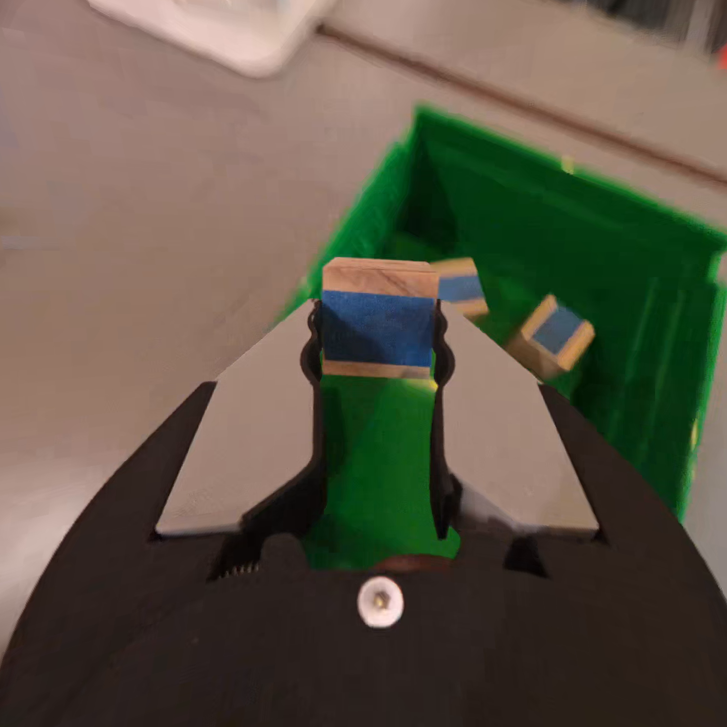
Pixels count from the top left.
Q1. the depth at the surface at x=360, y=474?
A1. 0.274 m.

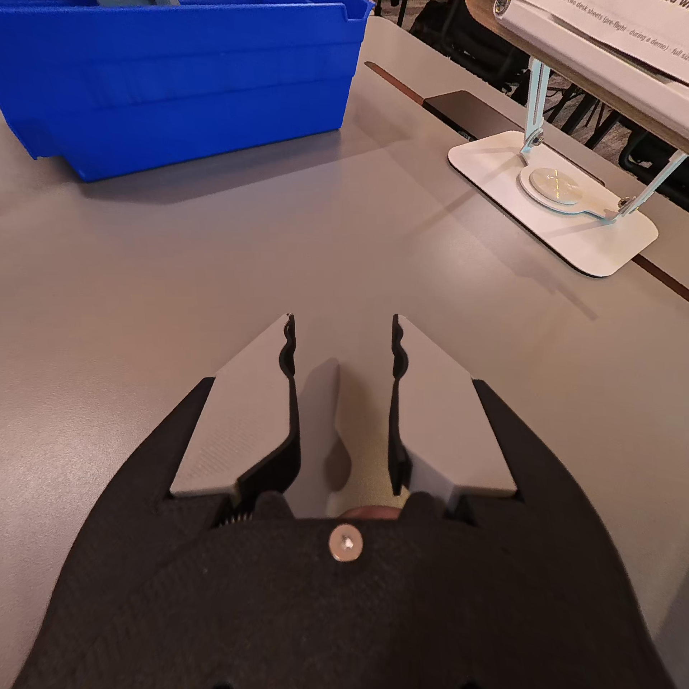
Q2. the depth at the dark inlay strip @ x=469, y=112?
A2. 0.417 m.

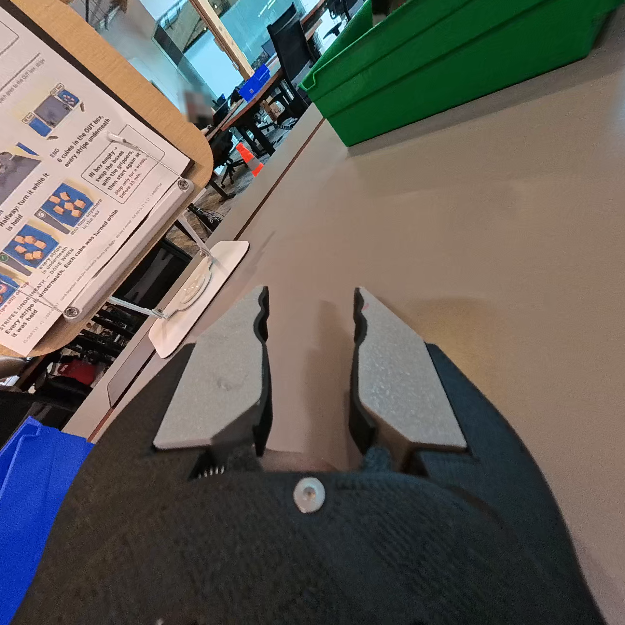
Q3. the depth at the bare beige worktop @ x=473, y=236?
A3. 0.182 m.

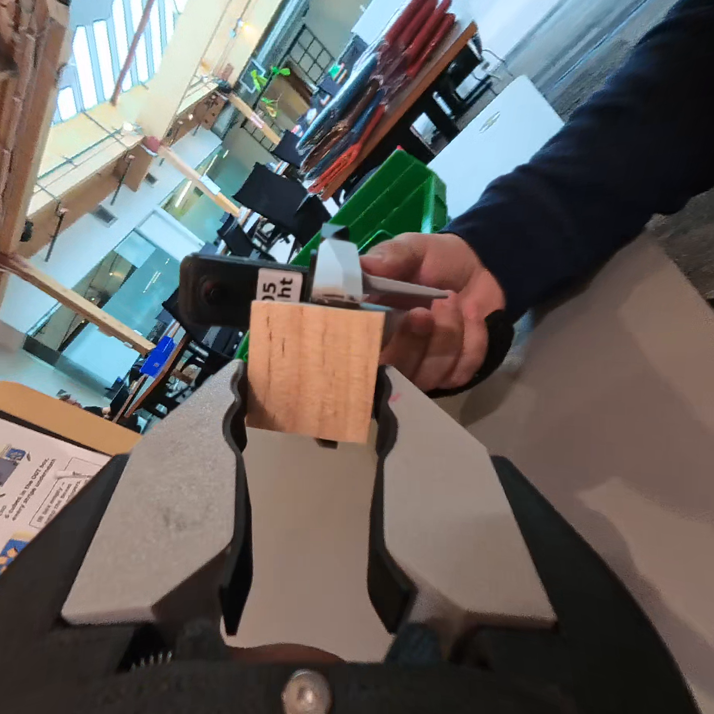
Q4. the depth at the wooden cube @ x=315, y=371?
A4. 0.123 m.

